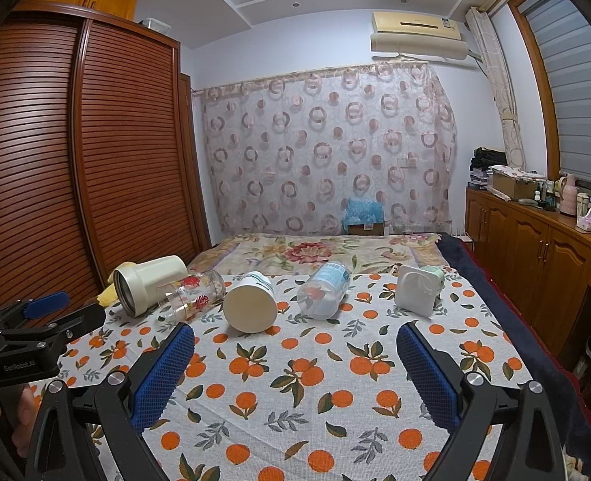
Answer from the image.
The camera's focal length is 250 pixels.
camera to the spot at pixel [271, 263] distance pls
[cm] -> about 125.7 cm
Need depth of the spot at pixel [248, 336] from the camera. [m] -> about 0.309 m
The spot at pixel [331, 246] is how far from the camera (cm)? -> about 139.7 cm
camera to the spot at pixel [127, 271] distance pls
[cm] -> about 35.2 cm
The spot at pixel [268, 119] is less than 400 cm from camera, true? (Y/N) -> Y
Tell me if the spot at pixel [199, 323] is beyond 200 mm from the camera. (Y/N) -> Y
